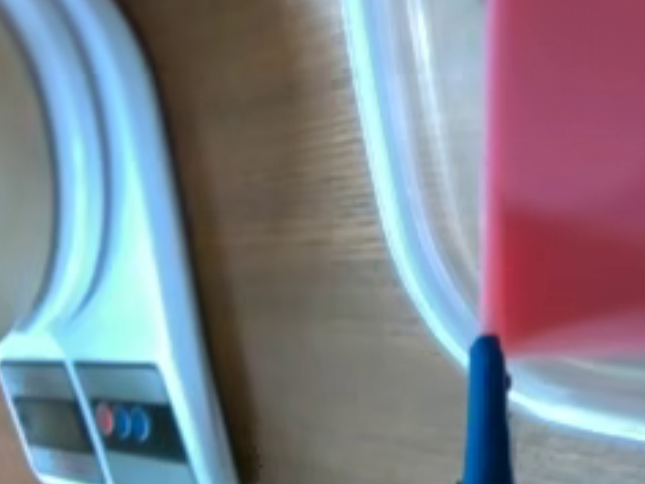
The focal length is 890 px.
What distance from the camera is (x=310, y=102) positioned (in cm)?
27.5

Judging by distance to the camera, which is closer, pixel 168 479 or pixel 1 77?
pixel 1 77

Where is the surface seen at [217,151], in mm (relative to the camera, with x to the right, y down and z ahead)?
(-35, -31, 317)

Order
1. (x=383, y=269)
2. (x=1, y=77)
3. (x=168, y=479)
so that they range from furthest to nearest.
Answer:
(x=168, y=479)
(x=1, y=77)
(x=383, y=269)

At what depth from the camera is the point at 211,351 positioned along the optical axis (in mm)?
341

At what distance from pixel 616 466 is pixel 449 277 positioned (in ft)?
0.317

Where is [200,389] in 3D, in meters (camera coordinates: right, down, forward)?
(-0.041, 0.052, 0.326)

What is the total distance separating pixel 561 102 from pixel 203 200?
0.803ft

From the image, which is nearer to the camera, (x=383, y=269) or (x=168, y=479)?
(x=383, y=269)

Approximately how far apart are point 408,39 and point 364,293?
0.133 m

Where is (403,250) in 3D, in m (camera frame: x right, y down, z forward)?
(0.014, 0.001, 0.150)

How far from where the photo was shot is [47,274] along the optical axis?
1.089ft

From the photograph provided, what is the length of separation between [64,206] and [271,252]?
72mm

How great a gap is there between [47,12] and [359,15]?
203 mm

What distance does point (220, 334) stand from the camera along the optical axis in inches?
13.22

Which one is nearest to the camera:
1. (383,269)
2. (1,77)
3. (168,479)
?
(383,269)

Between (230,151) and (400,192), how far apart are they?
0.168m

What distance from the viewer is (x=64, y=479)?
16.60 inches

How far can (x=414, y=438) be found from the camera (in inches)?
10.51

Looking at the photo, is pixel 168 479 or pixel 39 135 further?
pixel 168 479

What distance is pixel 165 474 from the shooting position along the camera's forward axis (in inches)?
13.66

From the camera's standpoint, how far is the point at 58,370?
0.389m

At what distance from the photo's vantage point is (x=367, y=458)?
11.20 inches
